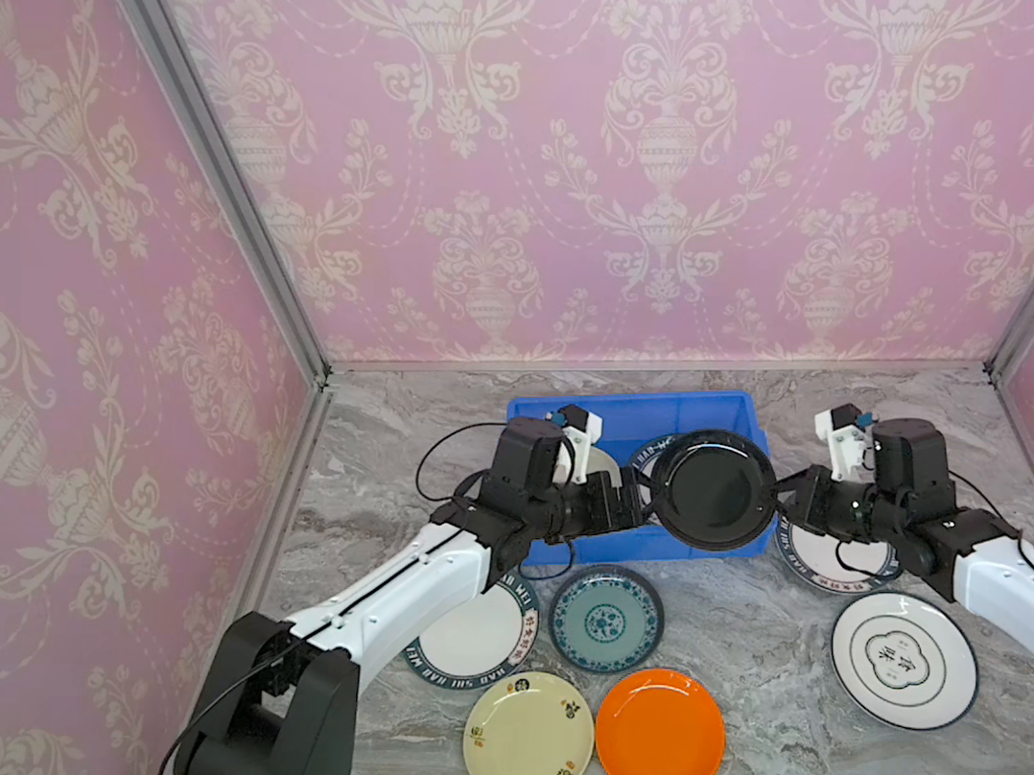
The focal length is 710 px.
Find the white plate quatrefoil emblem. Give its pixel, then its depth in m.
(906, 659), 0.899 m
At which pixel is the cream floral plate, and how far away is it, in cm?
(528, 740), 84.1 cm
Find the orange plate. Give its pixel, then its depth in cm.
(660, 734), 83.0 cm
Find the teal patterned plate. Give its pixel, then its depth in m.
(605, 620), 0.938 m
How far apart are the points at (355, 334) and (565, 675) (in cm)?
69.7
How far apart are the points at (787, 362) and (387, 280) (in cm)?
69.4
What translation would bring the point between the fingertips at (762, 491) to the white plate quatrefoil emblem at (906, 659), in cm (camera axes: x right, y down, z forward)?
19.2, 21.6, 4.6
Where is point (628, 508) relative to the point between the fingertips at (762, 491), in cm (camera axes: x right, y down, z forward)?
-16.1, 1.1, -9.1
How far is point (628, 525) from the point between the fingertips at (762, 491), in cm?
18.7
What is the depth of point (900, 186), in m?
1.006
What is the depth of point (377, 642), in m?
0.506
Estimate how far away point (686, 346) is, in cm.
125.1
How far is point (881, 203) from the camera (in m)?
1.031
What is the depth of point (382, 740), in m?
0.851
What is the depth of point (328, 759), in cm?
46.7
